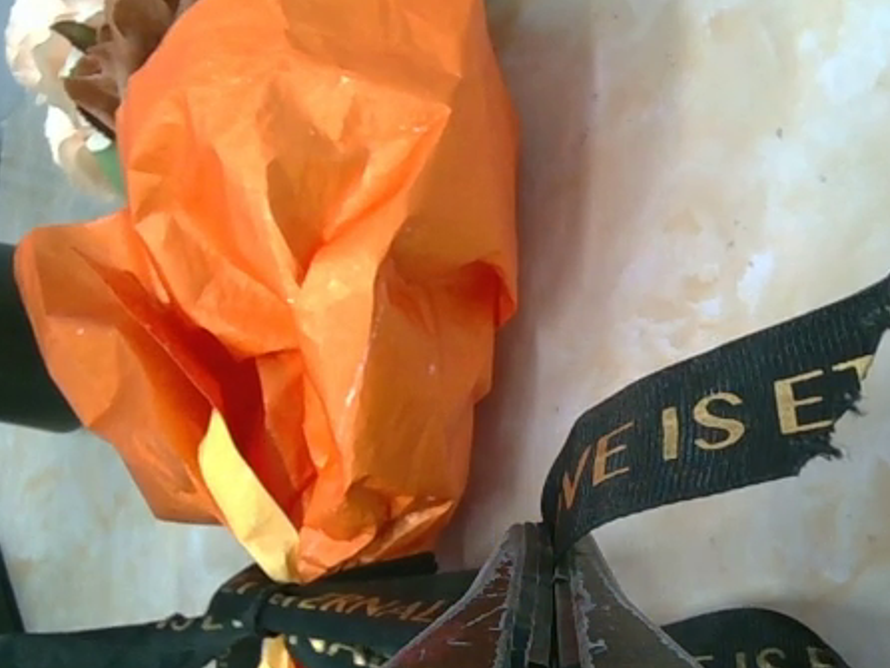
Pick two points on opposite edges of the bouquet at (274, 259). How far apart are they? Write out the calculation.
Actual size ≈ 13.4 cm
Edges: (16, 263), (515, 256)
Size in the image = sqrt((515 - 16)^2 + (263 - 256)^2) = 499 px
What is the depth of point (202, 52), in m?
0.19
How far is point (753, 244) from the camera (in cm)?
20.7
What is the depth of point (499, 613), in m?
0.10
